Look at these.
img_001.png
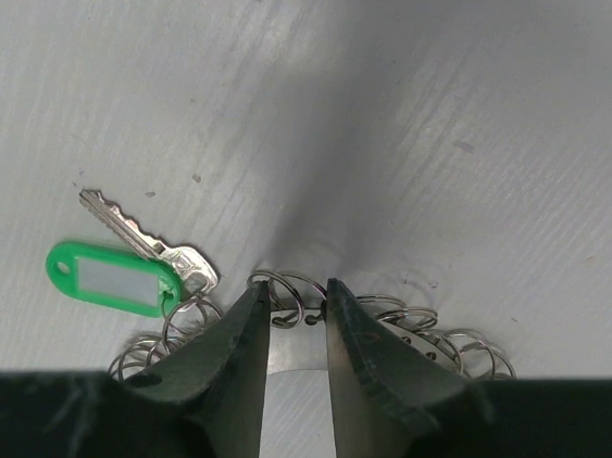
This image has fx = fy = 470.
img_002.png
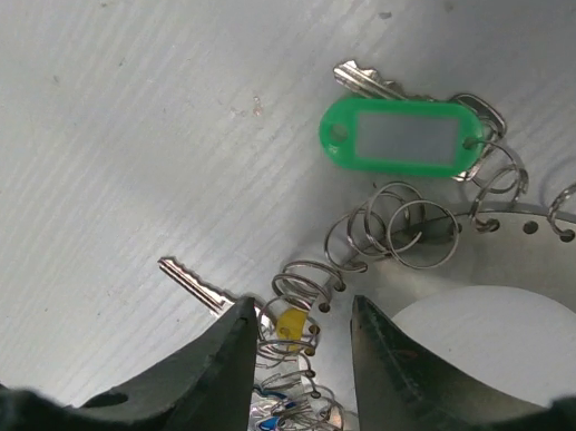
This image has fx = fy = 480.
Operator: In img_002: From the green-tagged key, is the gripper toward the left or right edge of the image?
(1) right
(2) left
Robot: 2
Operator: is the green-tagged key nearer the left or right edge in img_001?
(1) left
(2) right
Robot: 1
